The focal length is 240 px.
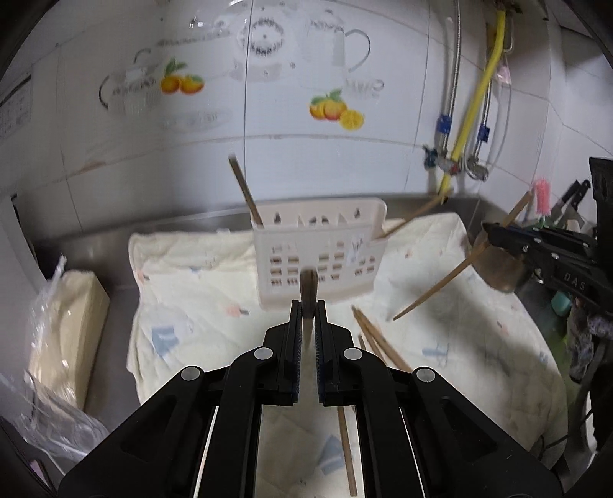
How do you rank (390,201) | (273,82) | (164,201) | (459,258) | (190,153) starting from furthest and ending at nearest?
(459,258)
(390,201)
(164,201)
(190,153)
(273,82)

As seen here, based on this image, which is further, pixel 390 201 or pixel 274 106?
pixel 390 201

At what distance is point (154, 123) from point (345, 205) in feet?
1.030

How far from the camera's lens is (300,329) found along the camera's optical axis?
97 mm

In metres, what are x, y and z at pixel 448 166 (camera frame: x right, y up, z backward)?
(0.277, 0.160, -0.391)

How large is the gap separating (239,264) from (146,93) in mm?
314

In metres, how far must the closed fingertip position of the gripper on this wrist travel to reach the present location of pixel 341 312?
0.233

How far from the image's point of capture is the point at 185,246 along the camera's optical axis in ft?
1.074

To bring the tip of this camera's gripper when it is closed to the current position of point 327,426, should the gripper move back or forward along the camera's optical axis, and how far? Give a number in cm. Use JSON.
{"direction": "forward", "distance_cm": 7.5}

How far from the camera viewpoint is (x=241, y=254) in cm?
37.2

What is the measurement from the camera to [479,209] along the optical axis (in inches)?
22.09

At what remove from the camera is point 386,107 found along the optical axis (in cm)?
35.2

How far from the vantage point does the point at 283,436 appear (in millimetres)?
194

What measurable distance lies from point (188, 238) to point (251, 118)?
20.3 centimetres

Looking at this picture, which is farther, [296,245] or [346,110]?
[346,110]

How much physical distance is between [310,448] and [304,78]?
47.9 centimetres

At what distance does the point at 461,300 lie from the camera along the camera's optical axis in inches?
14.74

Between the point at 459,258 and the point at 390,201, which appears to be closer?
the point at 390,201

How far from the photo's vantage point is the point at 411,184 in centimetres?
47.4

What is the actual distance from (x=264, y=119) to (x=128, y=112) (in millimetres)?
214

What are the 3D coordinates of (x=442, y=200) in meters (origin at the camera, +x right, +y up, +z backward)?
(0.326, 0.114, -0.503)

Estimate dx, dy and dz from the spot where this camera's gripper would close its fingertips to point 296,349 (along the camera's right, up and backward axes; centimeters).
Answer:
(-0.4, -0.3, 4.8)

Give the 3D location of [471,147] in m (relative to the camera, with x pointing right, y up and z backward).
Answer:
(0.389, 0.240, -0.429)

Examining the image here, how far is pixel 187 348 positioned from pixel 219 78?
0.373 m

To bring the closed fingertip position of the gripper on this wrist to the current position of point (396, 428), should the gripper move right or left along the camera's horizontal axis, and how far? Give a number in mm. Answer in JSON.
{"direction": "right", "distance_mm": 21}

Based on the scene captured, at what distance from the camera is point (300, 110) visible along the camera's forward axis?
1.048 ft

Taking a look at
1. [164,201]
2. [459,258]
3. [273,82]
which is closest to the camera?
[273,82]
